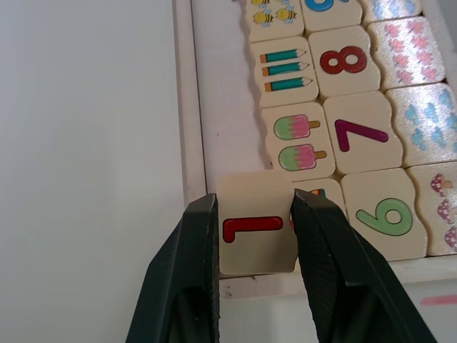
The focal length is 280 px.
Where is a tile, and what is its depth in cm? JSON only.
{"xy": [380, 196], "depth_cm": 11.4}
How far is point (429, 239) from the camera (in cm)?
10.8
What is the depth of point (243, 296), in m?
0.111
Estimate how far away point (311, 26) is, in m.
0.137
